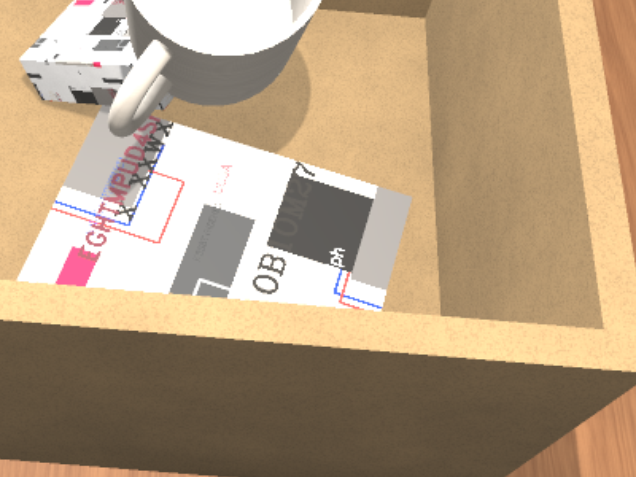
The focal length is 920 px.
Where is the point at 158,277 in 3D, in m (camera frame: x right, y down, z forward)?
(-0.078, 0.019, 0.444)

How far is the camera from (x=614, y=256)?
12.16 inches

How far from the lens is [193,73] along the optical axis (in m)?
0.380

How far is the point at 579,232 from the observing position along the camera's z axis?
320 millimetres

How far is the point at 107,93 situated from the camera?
0.464m

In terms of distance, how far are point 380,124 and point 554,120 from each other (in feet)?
0.607

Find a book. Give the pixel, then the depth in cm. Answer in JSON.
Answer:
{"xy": [215, 223], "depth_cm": 46.4}

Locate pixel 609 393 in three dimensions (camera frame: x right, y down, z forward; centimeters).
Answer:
(9.3, 5.0, 30.8)

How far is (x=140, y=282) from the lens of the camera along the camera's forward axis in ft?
1.449

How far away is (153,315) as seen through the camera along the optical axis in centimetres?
27.3

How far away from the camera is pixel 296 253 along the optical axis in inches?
18.22

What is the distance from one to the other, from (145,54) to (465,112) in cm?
18.0

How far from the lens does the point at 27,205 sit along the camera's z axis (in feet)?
1.538
